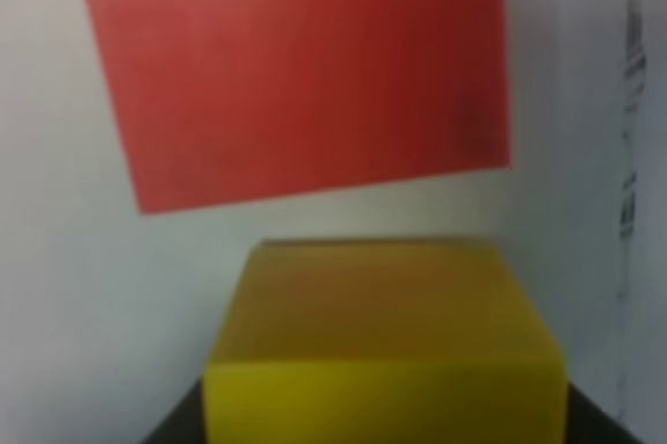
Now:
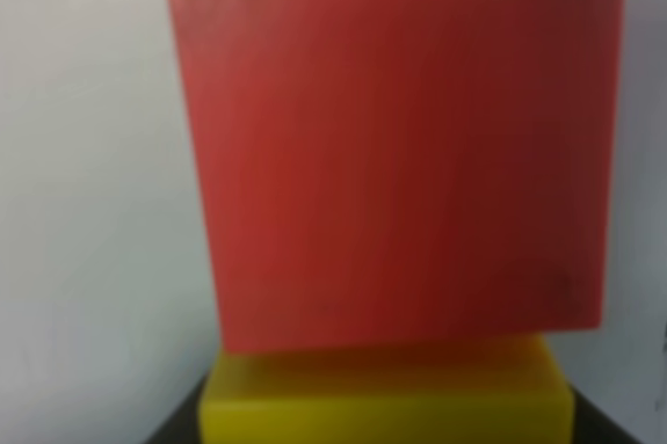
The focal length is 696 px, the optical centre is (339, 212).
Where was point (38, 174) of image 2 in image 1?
out of view
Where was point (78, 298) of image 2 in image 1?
[40, 210]
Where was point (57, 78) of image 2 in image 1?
out of view
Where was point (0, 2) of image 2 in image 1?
out of view
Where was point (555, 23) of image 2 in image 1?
out of view
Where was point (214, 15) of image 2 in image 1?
out of view
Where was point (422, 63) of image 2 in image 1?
out of view
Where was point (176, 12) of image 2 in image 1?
out of view
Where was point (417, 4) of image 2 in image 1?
out of view
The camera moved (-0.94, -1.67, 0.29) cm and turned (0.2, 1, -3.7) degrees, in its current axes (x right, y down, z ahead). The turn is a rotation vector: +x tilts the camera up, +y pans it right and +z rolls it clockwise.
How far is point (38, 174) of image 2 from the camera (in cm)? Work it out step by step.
Same point in image 1: out of view, so can't triangulate
Depth by eye ≈ 10.5 cm
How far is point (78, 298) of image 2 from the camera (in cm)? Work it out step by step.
Same point in image 1: (40, 210)
Lens distortion: small
Corrected for the turn = (40, 210) rotated by (-0.2, -1, 3.7) degrees = (26, 193)
Shift in y = 193 − 298 = -105 px
Pixels from centre = 193 − 212 = -19 px
Depth = (focal length × move down − pixels from centre × move ahead) ÷ shift = (696 × (-1.67) − (-19) × 0.29) ÷ (-105) = (-1162.32 − (-5.51)) ÷ (-105) = -1156.81 ÷ (-105) = 11.0 cm
